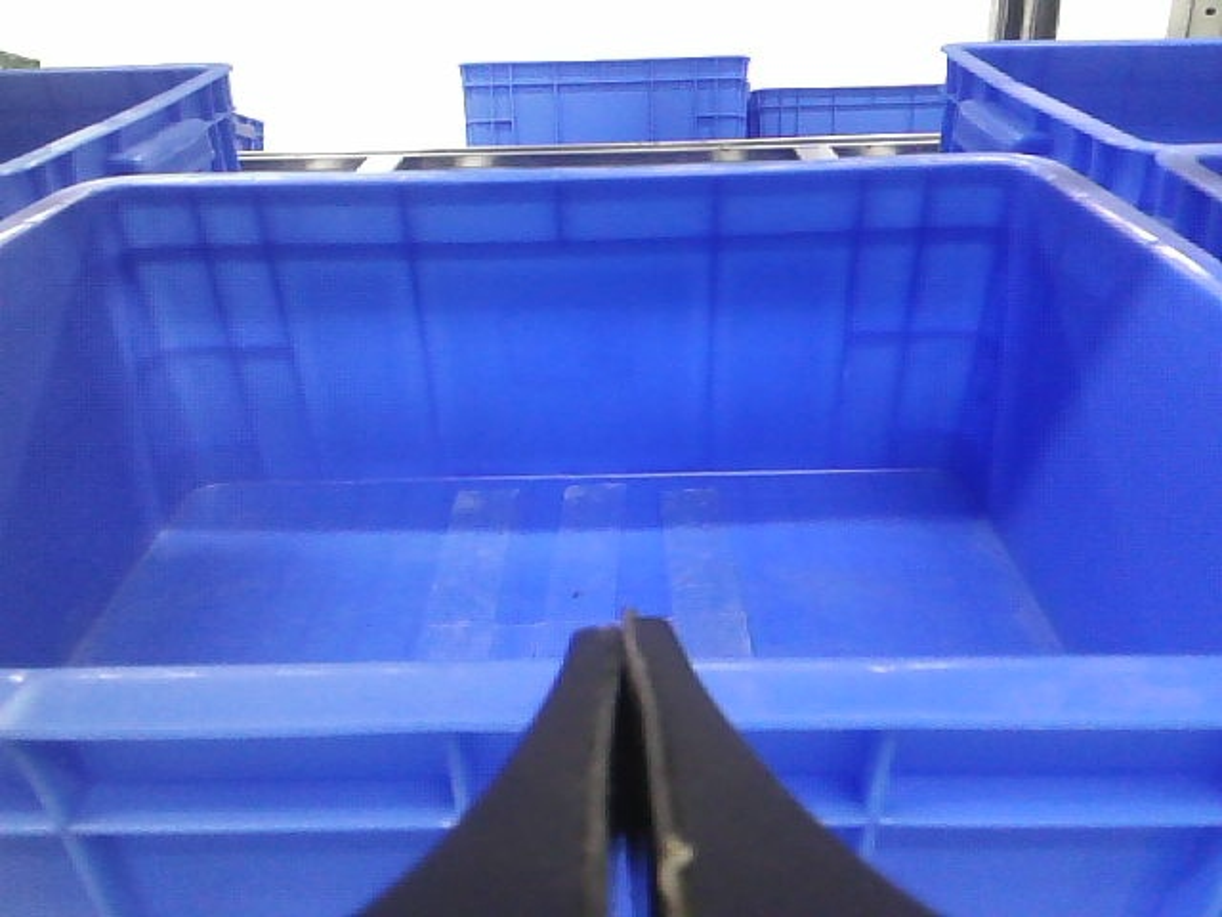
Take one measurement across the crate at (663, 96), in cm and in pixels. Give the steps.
True size: about 35.9 cm
Edge pixels: (467, 105), (748, 97)
Apparent size = sqrt((748 - 467)^2 + (105 - 97)^2) = 281 px
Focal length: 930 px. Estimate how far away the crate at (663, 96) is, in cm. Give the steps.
Depth = focal length * true size / apparent size = 930 * 35.9 / 281 = 118.8 cm
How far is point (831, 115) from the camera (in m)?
1.418
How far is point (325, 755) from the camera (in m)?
0.152
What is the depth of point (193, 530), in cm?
44.6
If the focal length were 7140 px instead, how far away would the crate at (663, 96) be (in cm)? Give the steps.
Depth = focal length * true size / apparent size = 7140 * 35.9 / 281 = 912.2 cm
